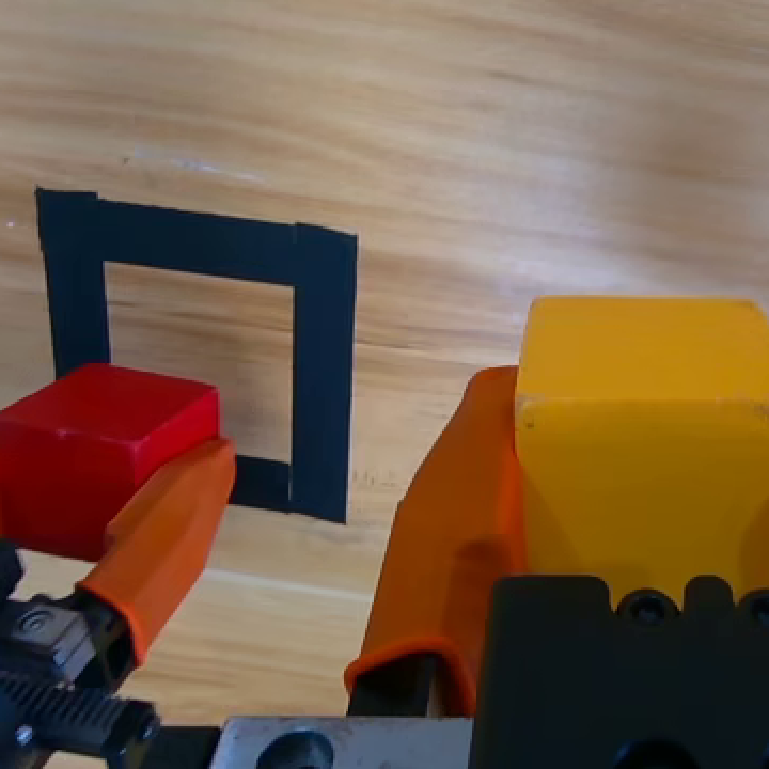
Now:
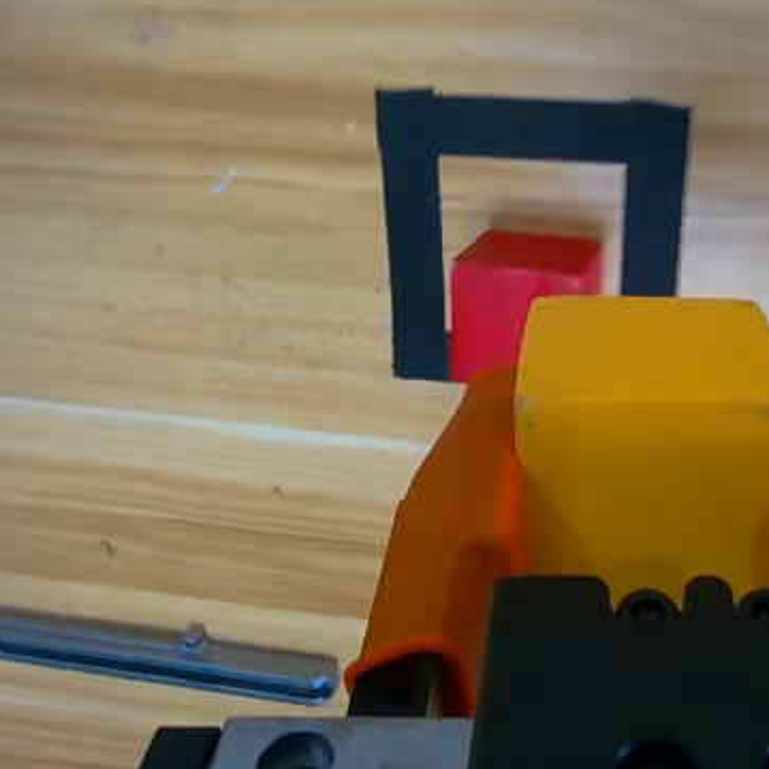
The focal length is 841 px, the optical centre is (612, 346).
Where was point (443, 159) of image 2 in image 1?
[108, 265]
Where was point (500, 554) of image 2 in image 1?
on the gripper
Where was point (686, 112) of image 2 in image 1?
[354, 238]
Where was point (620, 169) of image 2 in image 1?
[288, 292]
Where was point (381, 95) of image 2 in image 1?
[42, 193]
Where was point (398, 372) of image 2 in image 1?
hidden
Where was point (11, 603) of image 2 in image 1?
out of view
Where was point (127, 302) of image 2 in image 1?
out of view
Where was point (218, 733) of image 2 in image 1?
on the gripper
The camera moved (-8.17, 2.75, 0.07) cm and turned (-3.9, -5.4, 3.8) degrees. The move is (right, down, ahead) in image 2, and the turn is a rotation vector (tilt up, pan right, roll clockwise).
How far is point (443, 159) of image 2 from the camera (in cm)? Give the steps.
Match in image 1: (108, 265)
Lens distortion: small
With the camera's turn undone = (108, 265) rotated by (3.9, 5.4, -3.8) degrees = (201, 242)
Disparity in x = 201 - 443 = -242 px
Pixels from centre = 201 - 612 = -411 px
Depth = (focal length * move right - pixels from centre * move ahead) / disparity = (841 * (-8.17) - (-411) * 0.07) / (-242) = (-6870.97 - (-28.77)) / (-242) = -6842.2 / (-242) = 28.3 cm
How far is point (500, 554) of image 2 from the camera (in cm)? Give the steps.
Match in image 1: it moves with the camera, so can't triangulate
Estimated depth ~ 10.1 cm
